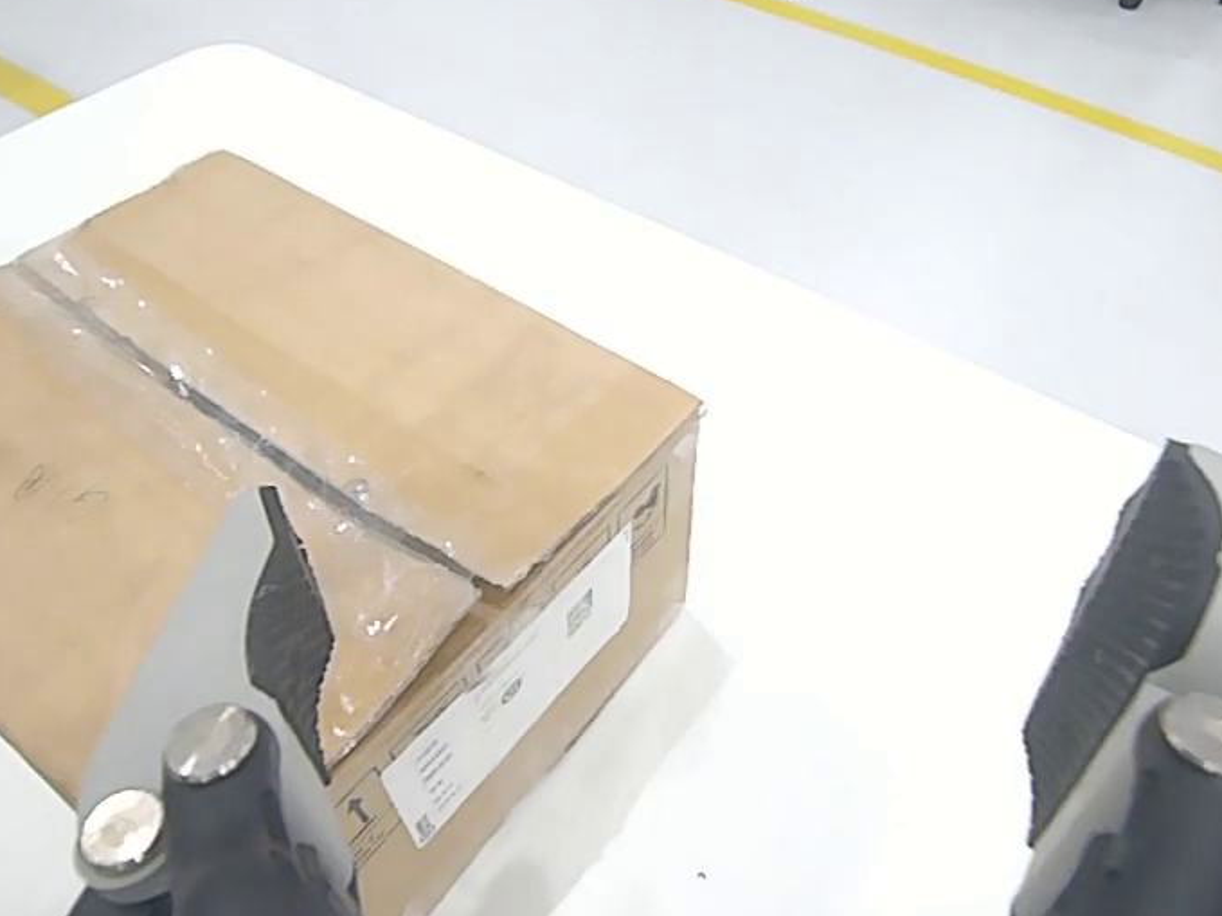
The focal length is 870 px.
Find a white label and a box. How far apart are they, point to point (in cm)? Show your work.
White label: pixel (483, 726), depth ≈ 32.1 cm
Box: pixel (27, 461), depth ≈ 31.9 cm
Gap across the image ≈ 19.8 cm
Depth gap = 32.1 − 31.9 = 0.2 cm
Straight-line distance = √(gap across the image² + depth gap²) = √(19.8² + 0.2²) = 19.8 cm
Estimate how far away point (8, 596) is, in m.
0.282
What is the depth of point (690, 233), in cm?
169.7
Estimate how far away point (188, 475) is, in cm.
31.9
